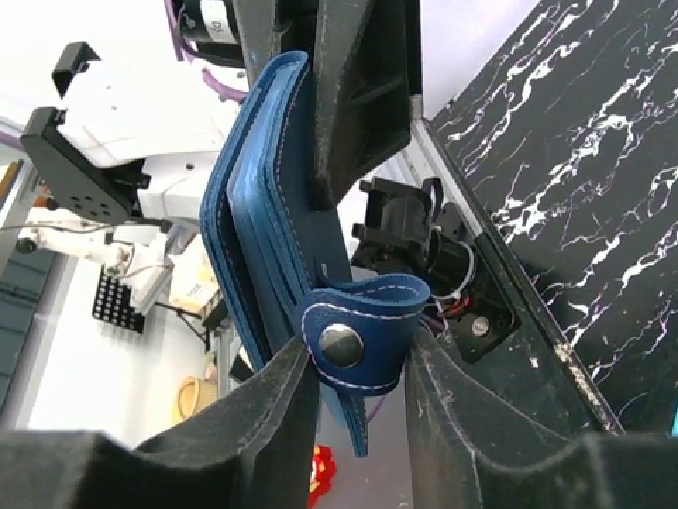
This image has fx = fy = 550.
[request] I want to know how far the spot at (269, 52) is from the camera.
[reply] 17.6 centimeters
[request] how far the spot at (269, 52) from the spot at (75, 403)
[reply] 272.8 centimeters
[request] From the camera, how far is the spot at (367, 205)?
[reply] 50.8 centimeters
